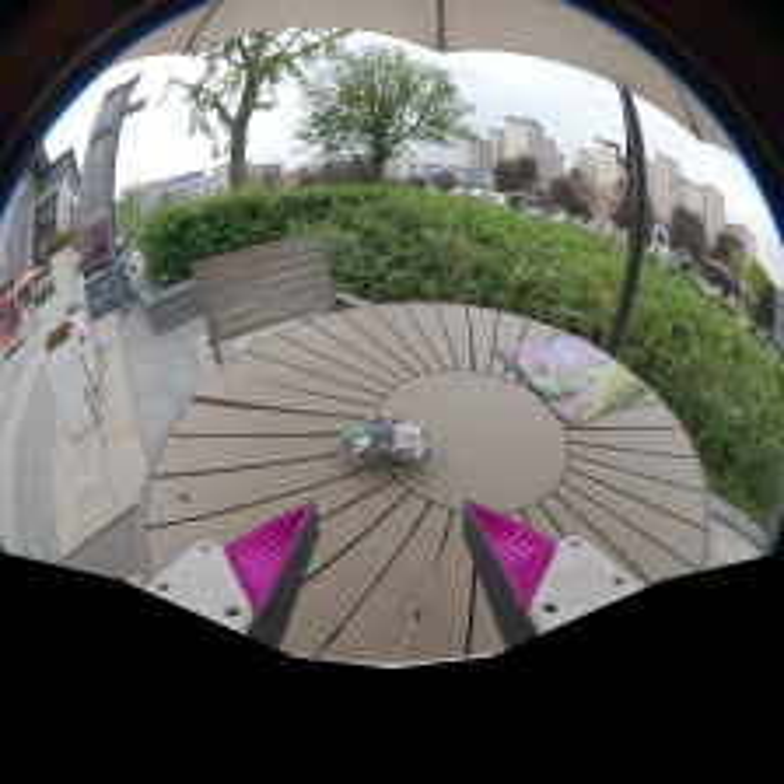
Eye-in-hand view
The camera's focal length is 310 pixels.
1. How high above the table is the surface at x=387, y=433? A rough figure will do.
0.03 metres
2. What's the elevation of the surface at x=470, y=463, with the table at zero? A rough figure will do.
0.00 metres
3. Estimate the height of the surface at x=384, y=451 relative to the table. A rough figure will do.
0.02 metres
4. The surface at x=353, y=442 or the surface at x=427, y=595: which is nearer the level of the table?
the surface at x=427, y=595
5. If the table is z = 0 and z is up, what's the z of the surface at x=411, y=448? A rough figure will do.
0.02 metres
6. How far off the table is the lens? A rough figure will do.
0.26 metres
